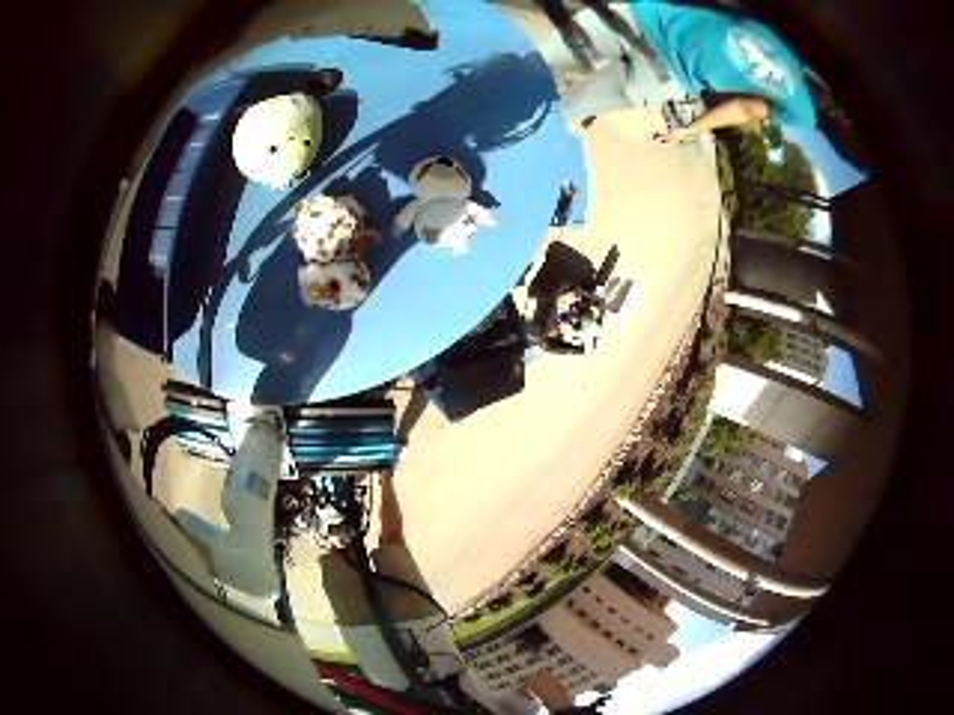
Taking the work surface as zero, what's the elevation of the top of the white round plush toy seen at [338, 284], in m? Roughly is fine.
around 0.08 m
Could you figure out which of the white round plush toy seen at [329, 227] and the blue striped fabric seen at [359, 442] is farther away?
the blue striped fabric
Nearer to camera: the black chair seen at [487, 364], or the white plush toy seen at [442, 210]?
the white plush toy
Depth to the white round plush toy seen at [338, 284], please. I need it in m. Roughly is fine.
around 0.23 m
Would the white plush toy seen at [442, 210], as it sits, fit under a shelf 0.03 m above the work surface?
no
